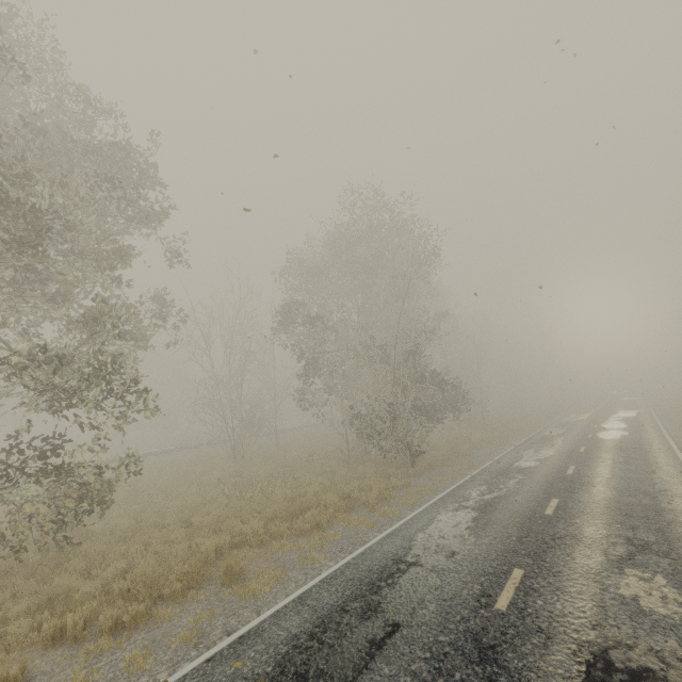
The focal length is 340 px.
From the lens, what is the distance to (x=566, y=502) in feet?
33.8

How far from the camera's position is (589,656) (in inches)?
180

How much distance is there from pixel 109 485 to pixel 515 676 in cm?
1015

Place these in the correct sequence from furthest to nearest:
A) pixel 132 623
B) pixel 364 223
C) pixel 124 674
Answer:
pixel 364 223, pixel 132 623, pixel 124 674

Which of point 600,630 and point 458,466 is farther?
point 458,466

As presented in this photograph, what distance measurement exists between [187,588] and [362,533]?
15.6 ft

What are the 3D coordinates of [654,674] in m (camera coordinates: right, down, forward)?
(3.91, 4.15, 4.25)

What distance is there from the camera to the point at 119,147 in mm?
10242

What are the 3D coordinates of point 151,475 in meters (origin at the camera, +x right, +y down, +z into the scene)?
(-11.82, 8.43, 21.31)

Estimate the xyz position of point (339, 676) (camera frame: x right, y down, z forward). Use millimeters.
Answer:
(-22, 4553, 4633)

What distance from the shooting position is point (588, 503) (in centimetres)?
1009

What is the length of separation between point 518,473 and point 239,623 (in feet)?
40.0

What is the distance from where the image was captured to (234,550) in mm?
9391

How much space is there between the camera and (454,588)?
6.40m

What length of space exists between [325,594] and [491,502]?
669 cm

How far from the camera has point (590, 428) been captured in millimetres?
24359

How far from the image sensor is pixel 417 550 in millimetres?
8188

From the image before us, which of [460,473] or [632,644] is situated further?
[460,473]

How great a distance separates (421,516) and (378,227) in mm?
15227

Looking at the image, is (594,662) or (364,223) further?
(364,223)

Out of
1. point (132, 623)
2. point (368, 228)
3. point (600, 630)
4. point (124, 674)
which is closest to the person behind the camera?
point (600, 630)

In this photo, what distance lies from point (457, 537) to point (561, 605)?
312 cm
